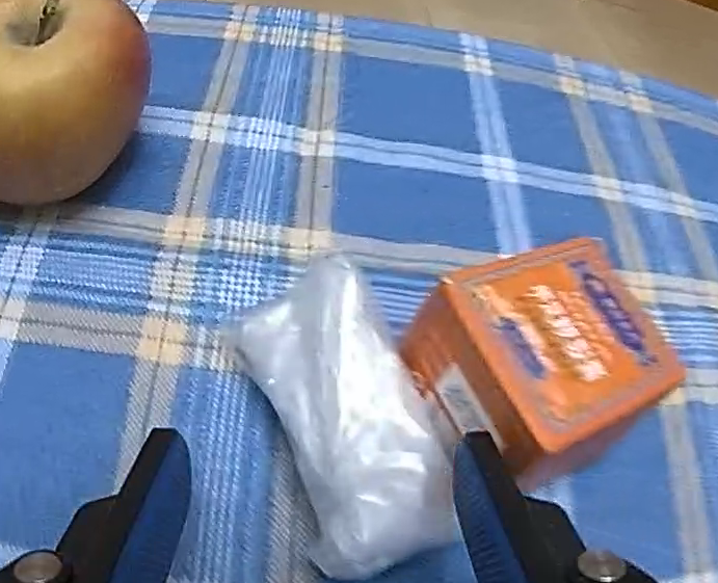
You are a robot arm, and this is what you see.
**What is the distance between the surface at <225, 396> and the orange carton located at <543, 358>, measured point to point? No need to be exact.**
78 millimetres

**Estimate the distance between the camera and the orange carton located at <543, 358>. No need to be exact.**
125 millimetres

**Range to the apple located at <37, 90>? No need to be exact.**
142 millimetres

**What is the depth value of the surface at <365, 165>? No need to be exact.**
212 millimetres

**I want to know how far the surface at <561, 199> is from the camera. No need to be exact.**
222 millimetres

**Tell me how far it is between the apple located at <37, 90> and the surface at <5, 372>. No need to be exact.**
73 millimetres

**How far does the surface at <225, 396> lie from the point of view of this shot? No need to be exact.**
155 millimetres

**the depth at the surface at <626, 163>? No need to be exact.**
245 millimetres

